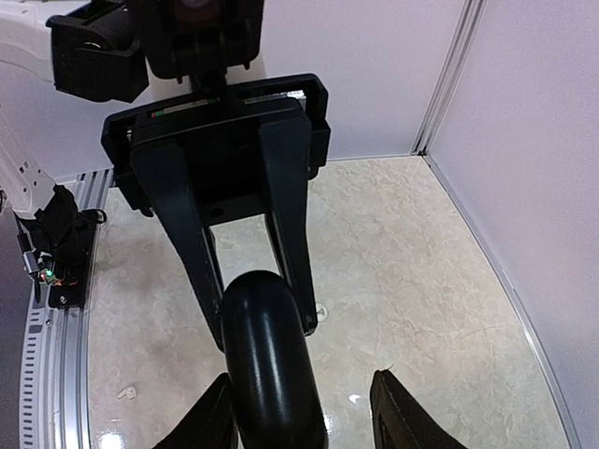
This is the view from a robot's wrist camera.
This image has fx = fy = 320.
### Depth order question: does the spot at column 541, row 336 come after the spot at column 206, row 212 going away from the camera? Reply YES or NO.
YES

### The spot at column 138, row 67 is how far from the camera?
6.5in

### Need depth of the spot at column 185, row 89 from the camera.
5.3in

### Find the depth of the spot at column 117, row 123.
4.6in

